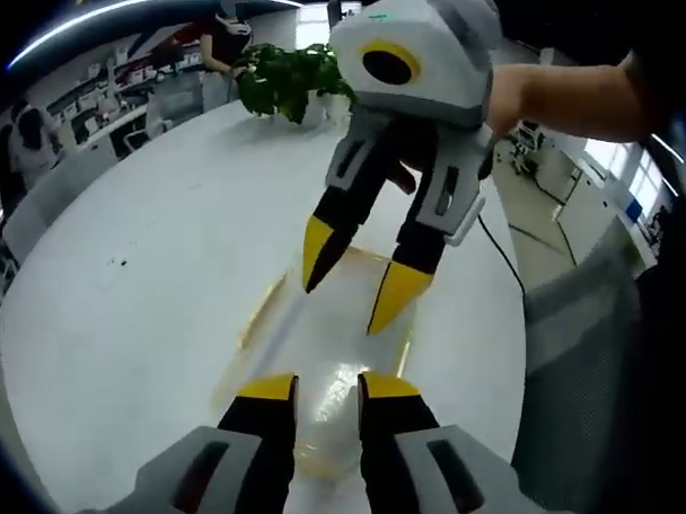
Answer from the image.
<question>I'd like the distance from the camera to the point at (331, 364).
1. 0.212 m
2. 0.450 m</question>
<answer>1.</answer>
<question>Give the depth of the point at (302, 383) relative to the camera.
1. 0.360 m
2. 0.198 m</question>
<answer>2.</answer>
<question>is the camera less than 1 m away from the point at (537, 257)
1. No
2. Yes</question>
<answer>1.</answer>
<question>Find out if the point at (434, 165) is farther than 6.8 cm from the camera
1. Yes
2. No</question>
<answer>1.</answer>
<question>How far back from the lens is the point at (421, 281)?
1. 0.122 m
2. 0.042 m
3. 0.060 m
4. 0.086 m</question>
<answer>1.</answer>
